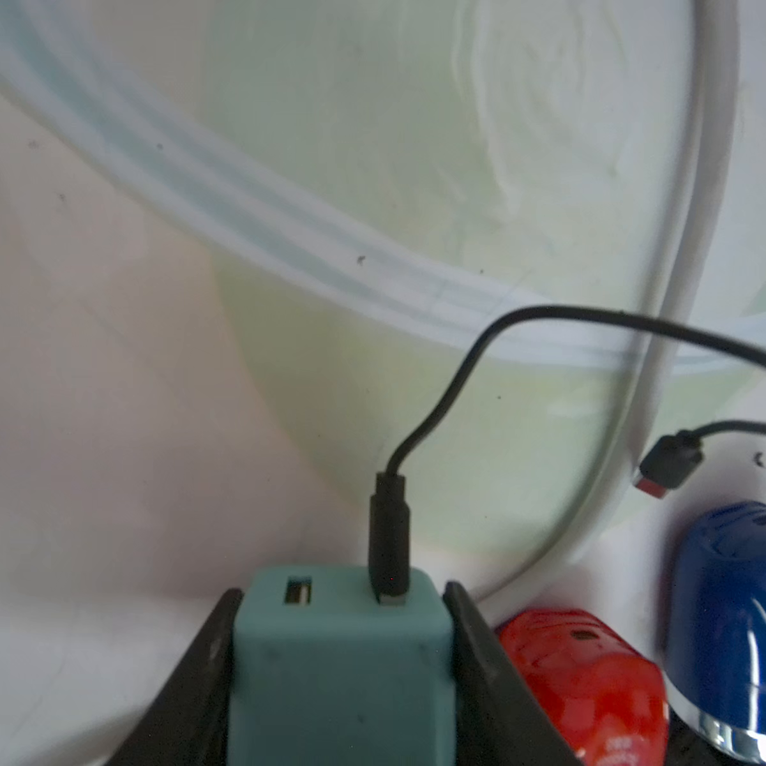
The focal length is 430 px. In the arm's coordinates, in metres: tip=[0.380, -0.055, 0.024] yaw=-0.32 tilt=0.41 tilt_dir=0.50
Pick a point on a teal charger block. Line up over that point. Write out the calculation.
Teal charger block: pixel (341, 663)
Where the gripper would land: (344, 613)
Error right in the image ≈ -0.007 m
Error up in the image ≈ 0.007 m (measured parallel to the ground, though from here the point appears below the landing spot)
Image right, in the arm's axes = (cos(yaw), sin(yaw)) = (cos(-0.32), sin(-0.32)) = (0.949, -0.315)
Image up, in the arm's axes = (-sin(yaw), cos(yaw)) = (0.315, 0.949)
Move = error right * image right + error up * image up = -0.007 * (0.949, -0.315) + 0.007 * (0.315, 0.949) = (-0.004, 0.009) m
Target = tip + move = (0.380, -0.055) + (-0.004, 0.009) = (0.376, -0.046) m
Length of the move = sqrt((-0.004)^2 + 0.009^2) = 0.010 m
Already lined up (within 0.02 m)? 0.010 < 0.02, so yes
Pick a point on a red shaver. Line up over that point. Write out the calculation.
Red shaver: pixel (587, 676)
Where the gripper would land: (344, 613)
Error right in the image ≈ 0.063 m
Error up in the image ≈ -0.024 m
Image right, in the arm's axes = (cos(yaw), sin(yaw)) = (cos(-0.32), sin(-0.32)) = (0.949, -0.315)
Image up, in the arm's axes = (-sin(yaw), cos(yaw)) = (0.315, 0.949)
Move = error right * image right + error up * image up = 0.063 * (0.949, -0.315) + (-0.024) * (0.315, 0.949) = (0.052, -0.043) m
Target = tip + move = (0.380, -0.055) + (0.052, -0.043) = (0.432, -0.098) m
Length of the move = sqrt(0.052^2 + (-0.043)^2) = 0.067 m
Already lined up (within 0.02 m)? 0.067 >= 0.02, so no
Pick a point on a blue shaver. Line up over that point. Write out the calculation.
Blue shaver: pixel (759, 623)
Where the gripper would land: (344, 613)
Error right in the image ≈ 0.125 m
Error up in the image ≈ -0.025 m
Image right, in the arm's axes = (cos(yaw), sin(yaw)) = (cos(-0.32), sin(-0.32)) = (0.949, -0.315)
Image up, in the arm's axes = (-sin(yaw), cos(yaw)) = (0.315, 0.949)
Move = error right * image right + error up * image up = 0.125 * (0.949, -0.315) + (-0.025) * (0.315, 0.949) = (0.111, -0.063) m
Target = tip + move = (0.380, -0.055) + (0.111, -0.063) = (0.491, -0.118) m
Length of the move = sqrt(0.111^2 + (-0.063)^2) = 0.128 m
Already lined up (within 0.02 m)? 0.128 >= 0.02, so no
